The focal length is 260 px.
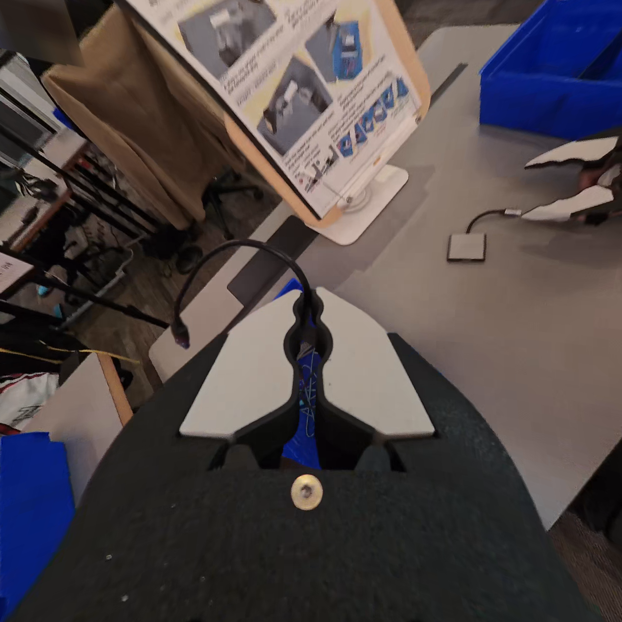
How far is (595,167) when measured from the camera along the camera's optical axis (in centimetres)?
36.1

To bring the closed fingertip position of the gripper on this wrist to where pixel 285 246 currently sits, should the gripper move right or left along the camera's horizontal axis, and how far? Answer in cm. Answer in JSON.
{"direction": "left", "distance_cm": 6.3}

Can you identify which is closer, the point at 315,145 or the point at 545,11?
the point at 315,145

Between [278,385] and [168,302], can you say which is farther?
[168,302]

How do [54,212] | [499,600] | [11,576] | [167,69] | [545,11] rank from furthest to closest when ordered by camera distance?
[54,212] → [167,69] → [545,11] → [11,576] → [499,600]

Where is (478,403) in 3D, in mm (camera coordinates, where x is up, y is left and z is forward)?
(-135, -244, 381)

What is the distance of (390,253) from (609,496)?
0.507m

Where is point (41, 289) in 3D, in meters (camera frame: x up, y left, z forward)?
(0.225, 2.817, 2.726)

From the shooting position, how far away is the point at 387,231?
55.2 centimetres

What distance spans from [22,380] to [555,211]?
1415 millimetres

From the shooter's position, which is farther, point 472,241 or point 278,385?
point 472,241

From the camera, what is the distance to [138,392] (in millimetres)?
1667

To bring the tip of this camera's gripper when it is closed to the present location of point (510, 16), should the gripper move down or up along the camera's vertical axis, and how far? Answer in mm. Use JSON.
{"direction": "up", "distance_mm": 1886}

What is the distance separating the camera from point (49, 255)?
2.048 m

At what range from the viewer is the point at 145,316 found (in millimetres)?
1096

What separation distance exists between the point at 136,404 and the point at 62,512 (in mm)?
1389

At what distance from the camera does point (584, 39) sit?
496 millimetres

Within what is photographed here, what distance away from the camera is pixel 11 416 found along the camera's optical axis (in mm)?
761

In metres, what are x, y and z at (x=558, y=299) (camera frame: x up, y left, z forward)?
(0.018, -0.371, 0.391)

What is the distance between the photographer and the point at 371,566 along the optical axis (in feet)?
0.133

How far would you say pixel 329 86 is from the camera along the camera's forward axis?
0.403 m

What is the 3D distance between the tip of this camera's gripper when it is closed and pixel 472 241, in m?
0.447

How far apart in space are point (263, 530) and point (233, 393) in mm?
35

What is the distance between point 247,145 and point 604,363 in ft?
1.885

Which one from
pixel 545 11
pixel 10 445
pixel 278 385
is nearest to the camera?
pixel 278 385

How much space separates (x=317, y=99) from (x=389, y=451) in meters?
0.494

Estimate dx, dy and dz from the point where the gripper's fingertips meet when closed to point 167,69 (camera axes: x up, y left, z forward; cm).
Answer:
(100.9, 60.4, 95.5)
